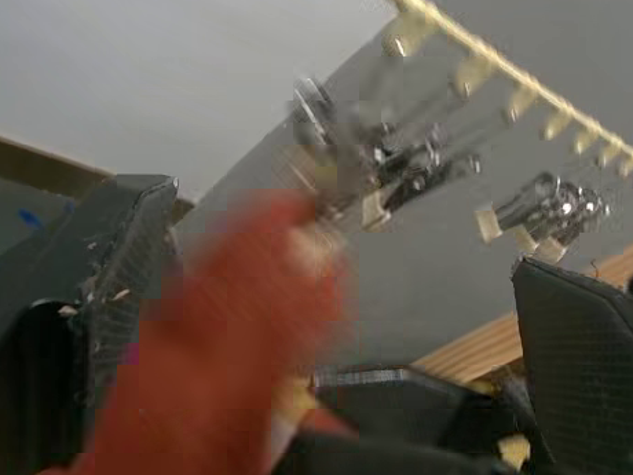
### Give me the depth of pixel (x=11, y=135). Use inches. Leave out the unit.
33.8

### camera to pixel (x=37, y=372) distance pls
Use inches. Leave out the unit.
2.5

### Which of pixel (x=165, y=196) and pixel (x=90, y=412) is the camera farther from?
pixel (x=165, y=196)

